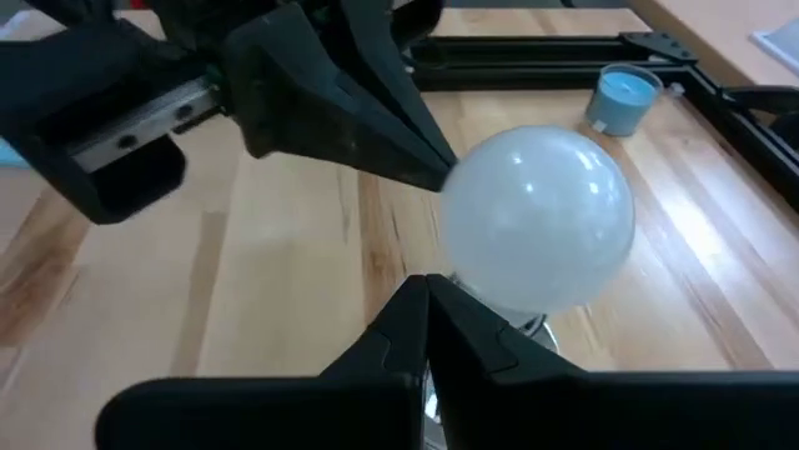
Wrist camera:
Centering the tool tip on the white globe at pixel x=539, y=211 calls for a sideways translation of 0.028 metres right.
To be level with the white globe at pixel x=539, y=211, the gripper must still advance 0.007 metres.
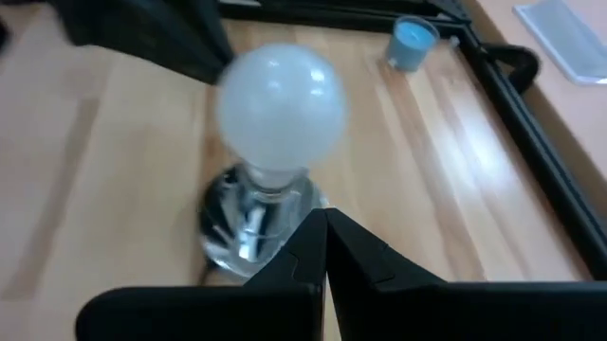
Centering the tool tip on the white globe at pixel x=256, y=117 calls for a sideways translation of 0.028 metres left.
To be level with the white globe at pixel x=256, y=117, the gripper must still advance 0.026 metres.
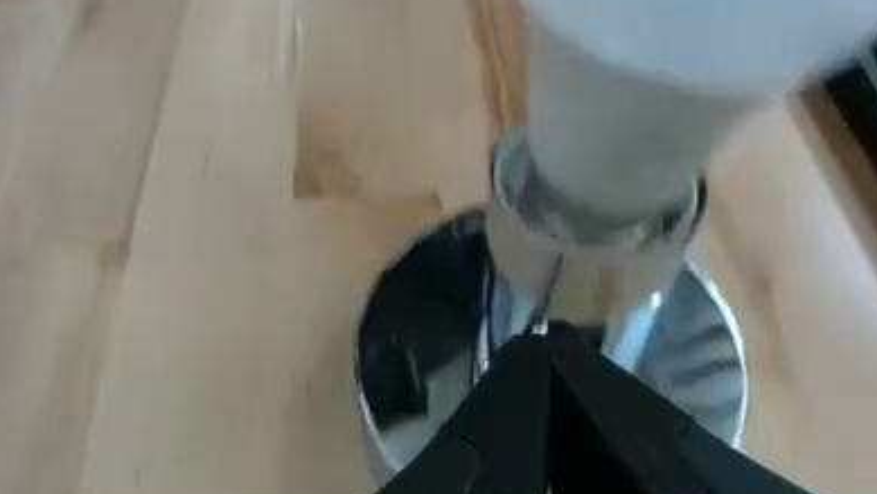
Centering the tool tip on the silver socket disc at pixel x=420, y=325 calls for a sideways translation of 0.027 metres left.
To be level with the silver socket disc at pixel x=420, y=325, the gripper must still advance 0.063 metres.
